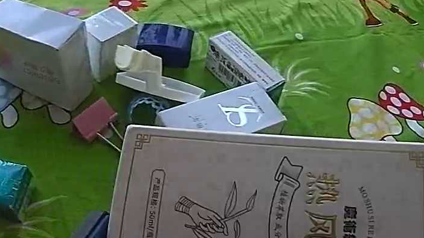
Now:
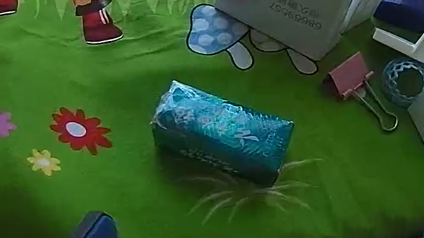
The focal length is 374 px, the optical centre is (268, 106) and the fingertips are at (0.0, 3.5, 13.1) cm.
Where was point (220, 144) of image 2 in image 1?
out of view
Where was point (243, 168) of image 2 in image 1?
out of view
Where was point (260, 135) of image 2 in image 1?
out of view
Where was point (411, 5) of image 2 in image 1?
[161, 43]
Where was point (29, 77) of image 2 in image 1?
out of view
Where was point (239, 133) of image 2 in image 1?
out of view
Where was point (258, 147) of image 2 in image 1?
out of view
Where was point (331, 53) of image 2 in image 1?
[85, 102]
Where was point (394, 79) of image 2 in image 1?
[130, 116]
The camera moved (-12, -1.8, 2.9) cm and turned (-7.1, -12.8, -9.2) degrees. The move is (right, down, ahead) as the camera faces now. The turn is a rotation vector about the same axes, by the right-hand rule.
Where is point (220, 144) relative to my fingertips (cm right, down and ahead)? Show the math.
Same point in image 1: out of view, so can't triangulate
Depth by eye: about 18.4 cm
Right of the camera = (x - centre x) * depth / focal length = (220 - 268) * 18.4 / 374 = -2.4 cm
Down from the camera = (y - centre y) * depth / focal length = (144 - 106) * 18.4 / 374 = 1.9 cm
Offset = (right, down, depth) - fingertips = (-2.4, 1.9, 18.4) - (0.0, 3.5, 13.1) = (-2.4, -1.6, 5.3) cm
If I closed now, would that point be between the fingertips? no
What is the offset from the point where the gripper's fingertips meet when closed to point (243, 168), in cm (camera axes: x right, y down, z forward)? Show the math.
Same point in image 1: out of view, so can't triangulate
Depth by eye: about 18.9 cm
Right of the camera = (x - centre x) * depth / focal length = (243 - 268) * 18.9 / 374 = -1.3 cm
Down from the camera = (y - centre y) * depth / focal length = (168 - 106) * 18.9 / 374 = 3.1 cm
Offset = (right, down, depth) - fingertips = (-1.3, 3.1, 18.9) - (0.0, 3.5, 13.1) = (-1.3, -0.4, 5.8) cm
If I closed now, would that point be between the fingertips? no
